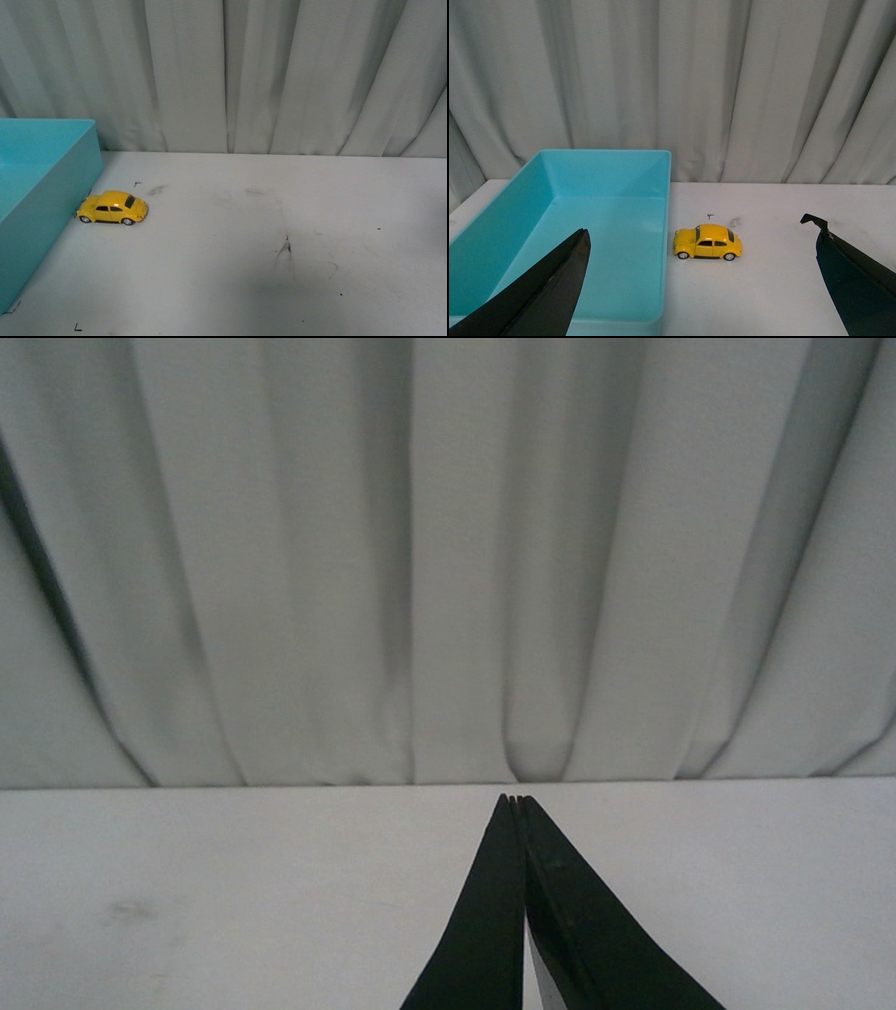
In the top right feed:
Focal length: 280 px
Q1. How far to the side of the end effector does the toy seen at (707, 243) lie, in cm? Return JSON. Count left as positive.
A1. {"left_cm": -4.3}

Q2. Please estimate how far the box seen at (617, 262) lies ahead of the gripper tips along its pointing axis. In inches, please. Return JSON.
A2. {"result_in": 8.4}

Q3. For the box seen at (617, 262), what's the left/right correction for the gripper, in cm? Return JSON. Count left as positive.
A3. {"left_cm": 9.1}

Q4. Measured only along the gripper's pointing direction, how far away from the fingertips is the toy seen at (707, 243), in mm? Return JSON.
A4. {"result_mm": 228}

